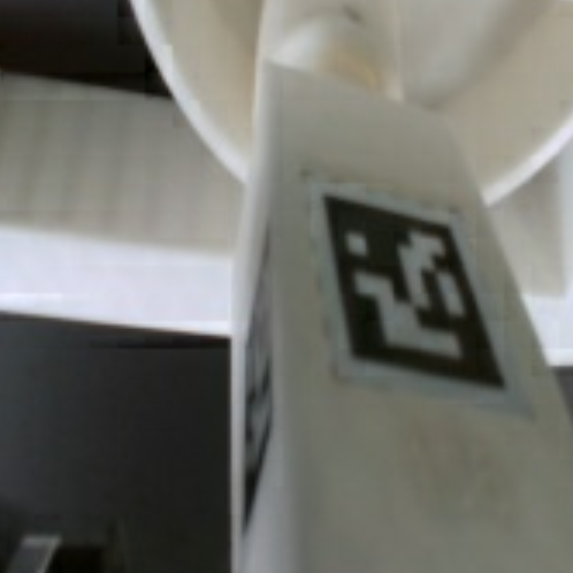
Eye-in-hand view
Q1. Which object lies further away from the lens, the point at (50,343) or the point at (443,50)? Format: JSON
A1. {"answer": "point at (50,343)"}

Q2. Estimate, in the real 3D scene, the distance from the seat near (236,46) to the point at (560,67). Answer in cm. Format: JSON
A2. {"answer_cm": 7.2}

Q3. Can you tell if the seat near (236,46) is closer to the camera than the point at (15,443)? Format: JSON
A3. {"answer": true}

